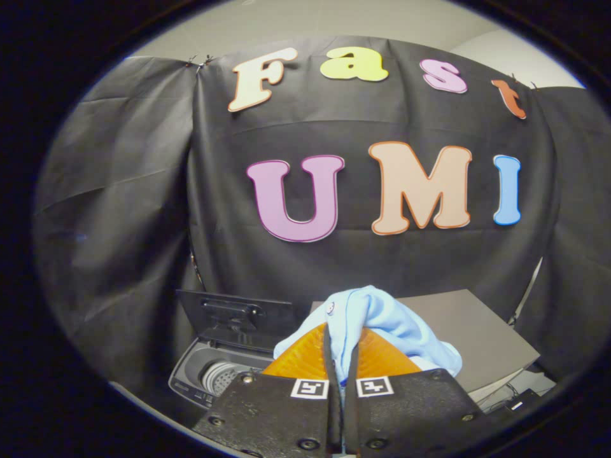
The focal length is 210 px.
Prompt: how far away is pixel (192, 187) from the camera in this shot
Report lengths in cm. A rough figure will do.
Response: Roughly 64 centimetres.

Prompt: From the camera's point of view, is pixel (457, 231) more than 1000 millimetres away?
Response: No.

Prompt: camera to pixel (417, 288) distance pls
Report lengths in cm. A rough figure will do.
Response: Maybe 60 centimetres.

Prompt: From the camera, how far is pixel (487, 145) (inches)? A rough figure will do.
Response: Its depth is about 17 inches.

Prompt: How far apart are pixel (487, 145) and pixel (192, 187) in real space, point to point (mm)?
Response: Just about 1009 millimetres.

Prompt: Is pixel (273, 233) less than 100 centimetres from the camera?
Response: Yes.

